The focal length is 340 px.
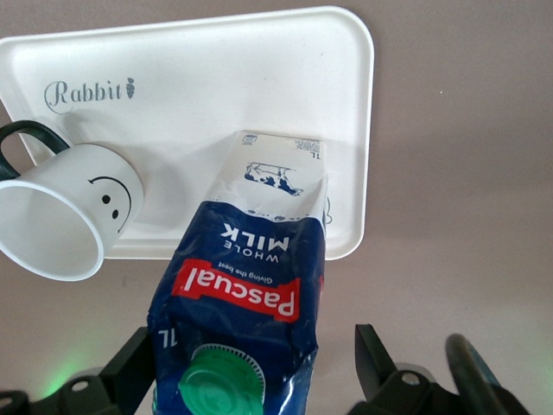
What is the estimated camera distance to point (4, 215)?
25.8cm

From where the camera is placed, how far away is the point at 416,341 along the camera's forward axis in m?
0.41

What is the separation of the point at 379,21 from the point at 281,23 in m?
0.07

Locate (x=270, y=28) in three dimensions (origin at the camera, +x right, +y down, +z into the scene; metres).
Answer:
(-0.005, -0.129, 0.238)

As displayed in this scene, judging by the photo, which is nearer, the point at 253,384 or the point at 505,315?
the point at 253,384

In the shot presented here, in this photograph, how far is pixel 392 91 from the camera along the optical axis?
0.26 meters

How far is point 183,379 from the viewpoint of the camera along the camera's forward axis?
12.5 cm

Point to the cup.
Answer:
(73, 216)

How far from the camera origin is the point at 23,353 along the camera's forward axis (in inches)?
20.11

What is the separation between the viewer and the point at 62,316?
1.475 feet

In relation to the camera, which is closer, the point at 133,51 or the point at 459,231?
the point at 133,51

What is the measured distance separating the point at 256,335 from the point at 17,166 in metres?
0.32

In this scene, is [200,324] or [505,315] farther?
[505,315]

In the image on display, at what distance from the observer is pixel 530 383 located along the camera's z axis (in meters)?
0.43

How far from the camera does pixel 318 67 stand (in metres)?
0.25

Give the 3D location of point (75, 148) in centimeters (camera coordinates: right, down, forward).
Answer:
(-17.6, -5.2, 28.7)

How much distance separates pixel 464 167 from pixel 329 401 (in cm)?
39.7

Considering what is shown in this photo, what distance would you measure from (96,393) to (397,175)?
0.866 ft
